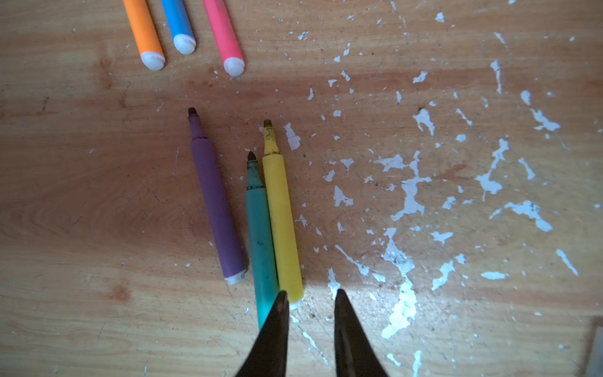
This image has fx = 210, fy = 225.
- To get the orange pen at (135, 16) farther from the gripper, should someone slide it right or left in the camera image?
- left
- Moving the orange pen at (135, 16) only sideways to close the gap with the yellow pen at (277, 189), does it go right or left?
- right
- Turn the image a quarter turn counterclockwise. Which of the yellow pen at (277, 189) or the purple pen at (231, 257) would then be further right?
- the purple pen
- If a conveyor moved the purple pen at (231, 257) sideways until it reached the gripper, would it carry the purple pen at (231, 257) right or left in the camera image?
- right
